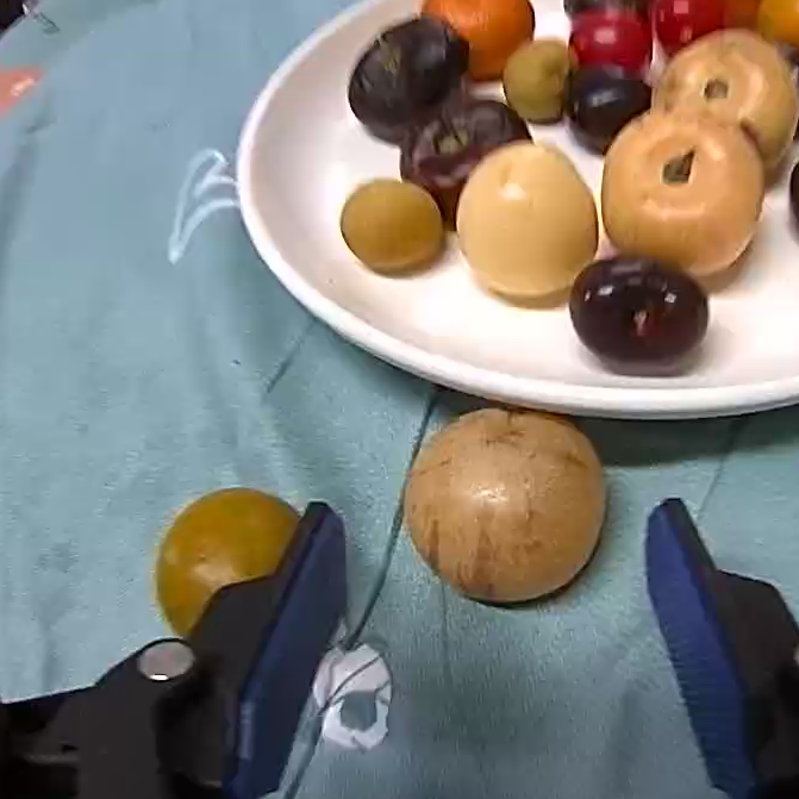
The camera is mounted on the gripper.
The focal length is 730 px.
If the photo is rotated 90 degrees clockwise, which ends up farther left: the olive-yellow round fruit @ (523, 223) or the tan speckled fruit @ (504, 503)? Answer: the tan speckled fruit
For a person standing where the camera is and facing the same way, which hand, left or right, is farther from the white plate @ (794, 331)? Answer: left
